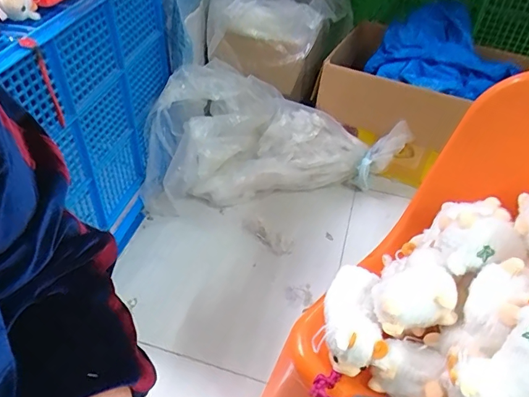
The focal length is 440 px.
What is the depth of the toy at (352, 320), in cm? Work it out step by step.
Edge pixels: (351, 265), (354, 376)
Real size ≈ 12.8 cm
Size in pixels = √((354 - 351)² + (376 - 265)²) = 111 px
Distance = focal length · real size / size in pixels = 440 · 12.8 / 111 = 50.7 cm
